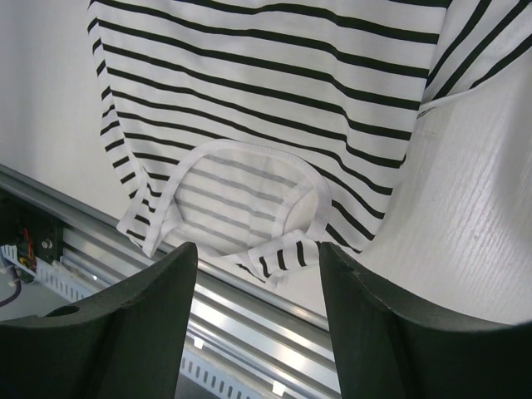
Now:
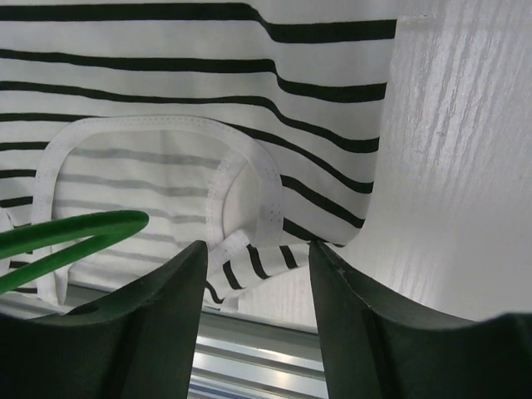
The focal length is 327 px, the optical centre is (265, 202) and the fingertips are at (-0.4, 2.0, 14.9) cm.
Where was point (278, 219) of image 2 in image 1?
[324, 224]
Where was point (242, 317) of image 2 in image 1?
[277, 294]
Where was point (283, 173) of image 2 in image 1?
[334, 198]
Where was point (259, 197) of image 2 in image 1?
[315, 209]
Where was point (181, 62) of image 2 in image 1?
[297, 124]
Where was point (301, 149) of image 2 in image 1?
[348, 186]
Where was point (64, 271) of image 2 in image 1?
[165, 231]
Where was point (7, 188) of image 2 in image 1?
[157, 167]
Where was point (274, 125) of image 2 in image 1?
[336, 170]
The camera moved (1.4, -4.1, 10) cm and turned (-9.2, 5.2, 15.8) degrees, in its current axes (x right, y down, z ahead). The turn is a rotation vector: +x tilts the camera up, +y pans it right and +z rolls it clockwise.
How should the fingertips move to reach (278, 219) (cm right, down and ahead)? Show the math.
Match in image 1: (324, 224)
Lens distortion: small
Corrected for the turn = (324, 224) rotated by (9.2, -5.2, -15.8) degrees = (291, 159)
Disparity in y = 159 − 219 = -60 px
Pixels from centre = 159 − 202 = -43 px
Depth = (focal length × move down − pixels from centre × move ahead) / disparity = (327 × (-4.1) − (-43) × 10) / (-60) = (-1340.7 − (-430)) / (-60) = -910.7 / (-60) = 15.2 cm
Right of the camera = (x − centre x) × depth / focal length = (278 − 265) × 15.2 / 327 = 0.6 cm
Down from the camera = (y − centre y) × depth / focal length = (219 − 202) × 15.2 / 327 = 0.8 cm
Offset = (right, down, depth) − fingertips = (0.6, 0.8, 15.2) − (-0.4, 2.0, 14.9) = (1.0, -1.2, 0.3) cm
Between the fingers? maybe
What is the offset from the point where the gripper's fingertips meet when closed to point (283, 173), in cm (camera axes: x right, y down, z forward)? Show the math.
Match in image 1: (334, 198)
Lens distortion: small
Corrected for the turn = (334, 198) rotated by (9.2, -5.2, -15.8) degrees = (294, 131)
Disparity in y = 131 − 173 = -42 px
Pixels from centre = 131 − 202 = -71 px
Depth = (focal length × move down − pixels from centre × move ahead) / disparity = (327 × (-4.1) − (-71) × 10) / (-42) = (-1340.7 − (-710)) / (-42) = -630.7 / (-42) = 15.0 cm
Right of the camera = (x − centre x) × depth / focal length = (283 − 265) × 15.0 / 327 = 0.8 cm
Down from the camera = (y − centre y) × depth / focal length = (173 − 202) × 15.0 / 327 = -1.3 cm
Offset = (right, down, depth) − fingertips = (0.8, -1.3, 15.0) − (-0.4, 2.0, 14.9) = (1.2, -3.3, 0.1) cm
Between the fingers? no
